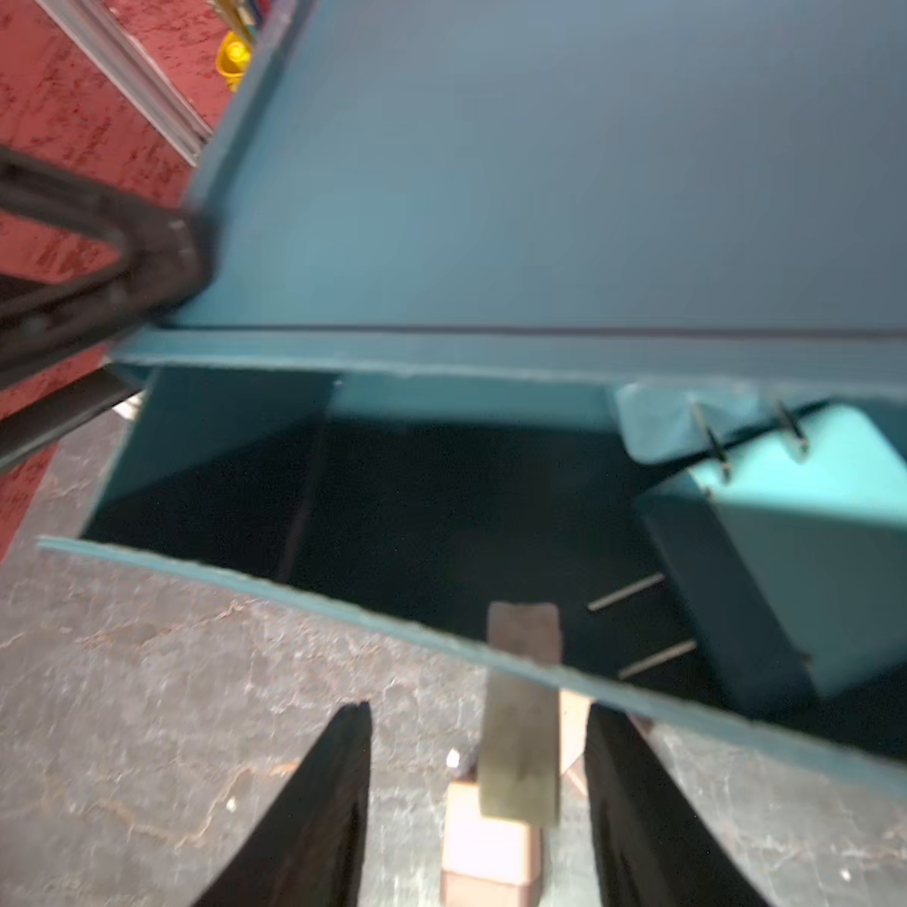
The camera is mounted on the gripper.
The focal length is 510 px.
On the wrist cam picture, the pinkish plug at (x=487, y=849) is away from where the fingers aim, vertically, by 15.8 cm down.
Moving straight along its axis, the tool tip reaches the level of the pinkish plug at (x=487, y=849) after 6.3 cm.
